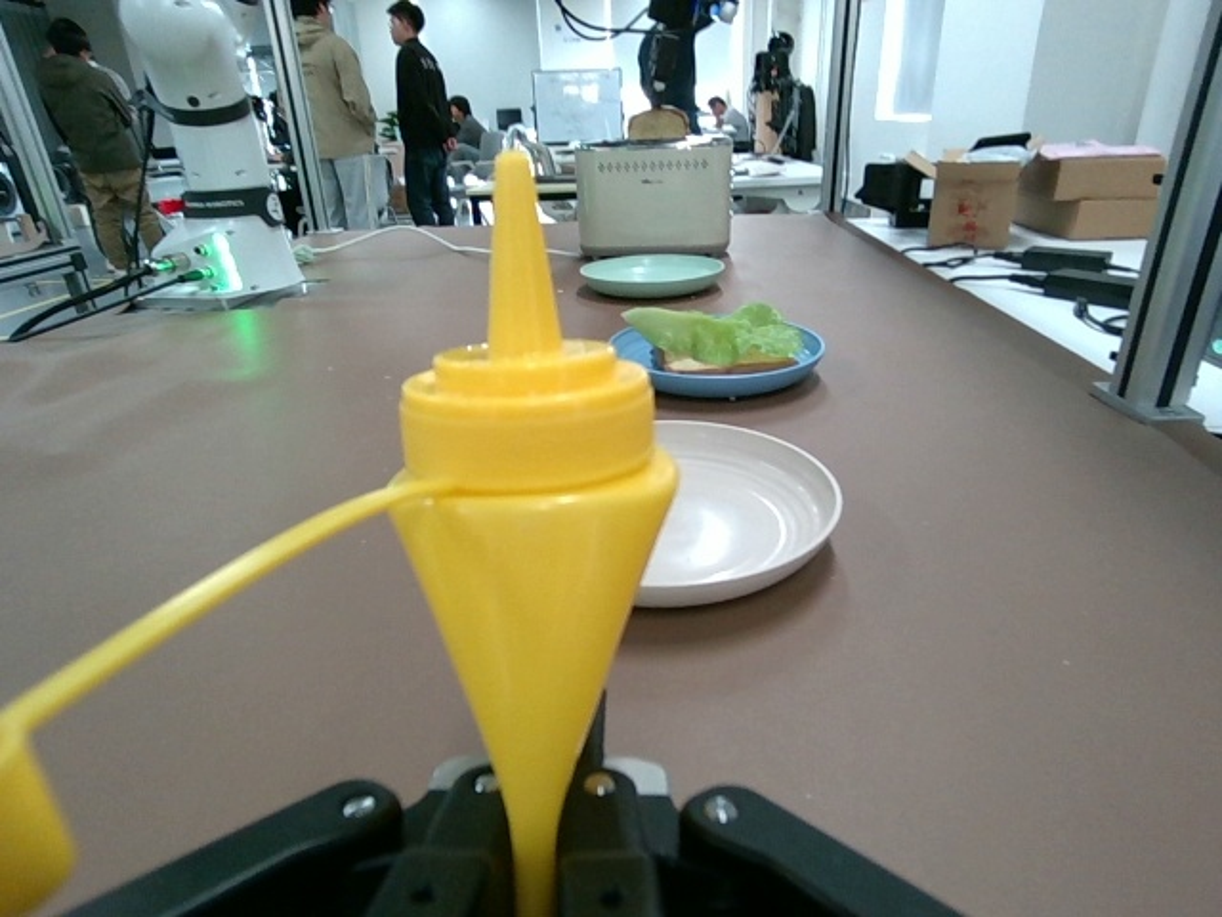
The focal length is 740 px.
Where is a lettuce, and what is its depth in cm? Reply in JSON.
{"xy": [745, 335], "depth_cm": 64.4}
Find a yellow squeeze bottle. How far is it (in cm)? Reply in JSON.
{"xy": [527, 419], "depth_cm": 9.8}
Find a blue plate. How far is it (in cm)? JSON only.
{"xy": [631, 344], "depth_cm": 70.3}
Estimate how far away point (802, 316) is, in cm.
86.0
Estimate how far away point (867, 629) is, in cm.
34.5
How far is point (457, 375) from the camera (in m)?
0.102
